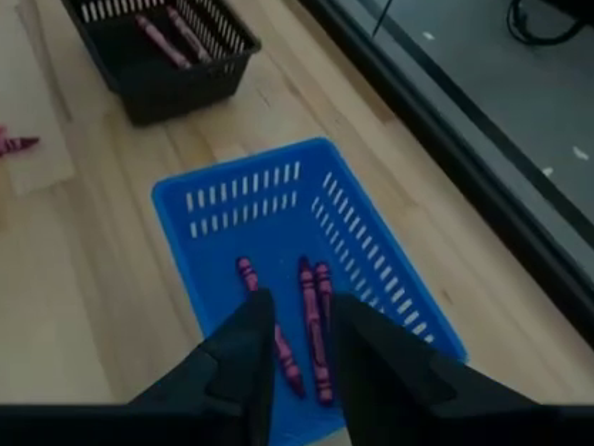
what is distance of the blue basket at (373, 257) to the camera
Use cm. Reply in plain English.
Close to 26.9 cm.
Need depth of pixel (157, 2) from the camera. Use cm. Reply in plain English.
I'd estimate 41.1 cm.
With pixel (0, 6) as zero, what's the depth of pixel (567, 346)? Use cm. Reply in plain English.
Just about -9.3 cm.
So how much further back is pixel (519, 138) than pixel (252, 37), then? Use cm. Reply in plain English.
Pixel (519, 138) sits 129.9 cm further back.
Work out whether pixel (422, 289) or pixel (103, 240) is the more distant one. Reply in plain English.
I think pixel (103, 240).
